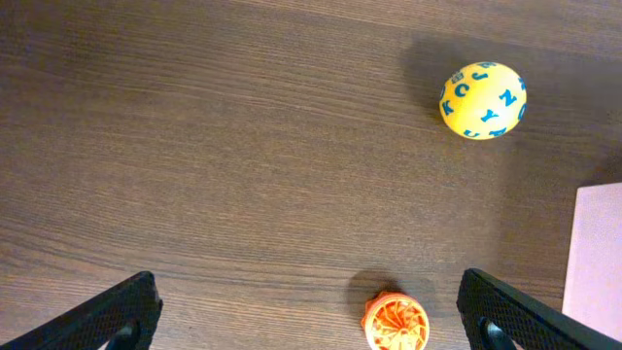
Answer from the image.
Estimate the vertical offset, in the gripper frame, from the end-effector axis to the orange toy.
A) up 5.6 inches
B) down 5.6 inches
B

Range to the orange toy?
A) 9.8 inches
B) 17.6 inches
A

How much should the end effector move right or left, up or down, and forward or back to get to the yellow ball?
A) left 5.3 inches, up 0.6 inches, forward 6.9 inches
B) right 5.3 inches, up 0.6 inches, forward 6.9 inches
B

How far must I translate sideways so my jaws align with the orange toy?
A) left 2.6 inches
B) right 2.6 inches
B

